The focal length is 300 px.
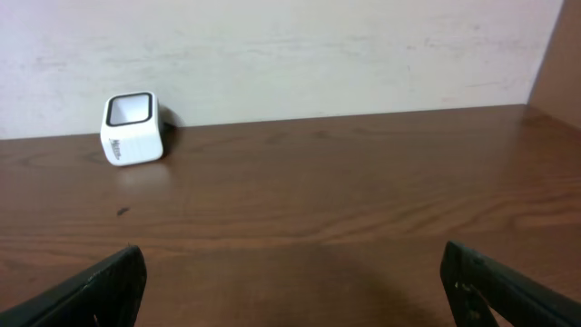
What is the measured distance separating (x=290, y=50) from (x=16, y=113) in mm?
552

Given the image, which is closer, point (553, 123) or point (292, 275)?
point (292, 275)

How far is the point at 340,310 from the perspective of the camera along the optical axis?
0.250 meters

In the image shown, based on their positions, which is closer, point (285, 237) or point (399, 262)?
point (399, 262)

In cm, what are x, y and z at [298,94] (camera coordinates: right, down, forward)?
(2.1, -13.3, 58.2)

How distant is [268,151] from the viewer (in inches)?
19.60

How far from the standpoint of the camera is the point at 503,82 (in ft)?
1.942

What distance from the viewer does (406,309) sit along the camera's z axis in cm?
24.7

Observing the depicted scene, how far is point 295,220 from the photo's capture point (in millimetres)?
350

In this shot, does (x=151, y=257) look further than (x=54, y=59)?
No

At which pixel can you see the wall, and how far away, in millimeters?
(272, 45), 533 millimeters

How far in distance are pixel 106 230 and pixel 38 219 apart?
4.24 inches

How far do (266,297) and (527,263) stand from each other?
0.251 meters

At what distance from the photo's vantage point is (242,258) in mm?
305

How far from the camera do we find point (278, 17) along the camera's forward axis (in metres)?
0.510

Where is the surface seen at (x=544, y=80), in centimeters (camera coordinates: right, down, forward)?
(50.6, -16.1, 57.5)

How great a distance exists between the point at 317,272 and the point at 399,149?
28.2 cm

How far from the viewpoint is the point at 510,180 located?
1.293ft
